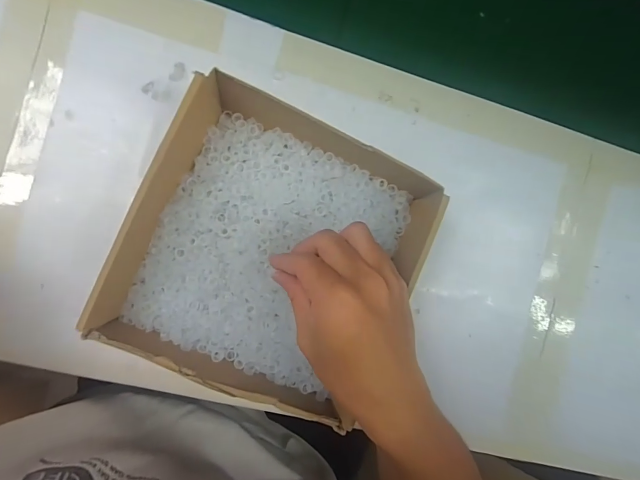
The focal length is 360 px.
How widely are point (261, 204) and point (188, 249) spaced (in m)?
0.071

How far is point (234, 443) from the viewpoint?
1.203ft

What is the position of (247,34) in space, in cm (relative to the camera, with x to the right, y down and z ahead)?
(-6.4, -18.1, 31.8)

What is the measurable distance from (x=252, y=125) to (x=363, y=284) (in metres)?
0.177

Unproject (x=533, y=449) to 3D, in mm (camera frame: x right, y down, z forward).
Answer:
(212, 208, 358)

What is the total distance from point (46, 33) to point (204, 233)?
210 mm

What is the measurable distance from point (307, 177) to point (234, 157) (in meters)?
0.063

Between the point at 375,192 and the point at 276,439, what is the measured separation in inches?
13.02

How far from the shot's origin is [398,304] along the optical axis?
239 mm

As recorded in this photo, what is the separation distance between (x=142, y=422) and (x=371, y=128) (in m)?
0.341

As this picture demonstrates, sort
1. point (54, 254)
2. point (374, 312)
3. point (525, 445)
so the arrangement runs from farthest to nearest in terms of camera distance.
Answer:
1. point (525, 445)
2. point (54, 254)
3. point (374, 312)

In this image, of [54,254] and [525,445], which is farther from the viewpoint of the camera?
[525,445]

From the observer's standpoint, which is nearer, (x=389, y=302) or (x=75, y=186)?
(x=389, y=302)

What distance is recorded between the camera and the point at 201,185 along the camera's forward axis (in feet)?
0.964

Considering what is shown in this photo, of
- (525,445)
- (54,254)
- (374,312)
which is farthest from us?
(525,445)

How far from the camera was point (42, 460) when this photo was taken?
22.9 cm

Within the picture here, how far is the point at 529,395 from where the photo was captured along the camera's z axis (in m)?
0.365

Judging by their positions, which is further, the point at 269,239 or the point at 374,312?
the point at 269,239

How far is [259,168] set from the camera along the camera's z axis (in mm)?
302

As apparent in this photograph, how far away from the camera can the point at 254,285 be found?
0.304 meters

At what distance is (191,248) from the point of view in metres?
0.297

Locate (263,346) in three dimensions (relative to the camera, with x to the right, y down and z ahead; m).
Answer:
(-0.047, 0.088, 0.299)

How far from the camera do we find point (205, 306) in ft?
0.975
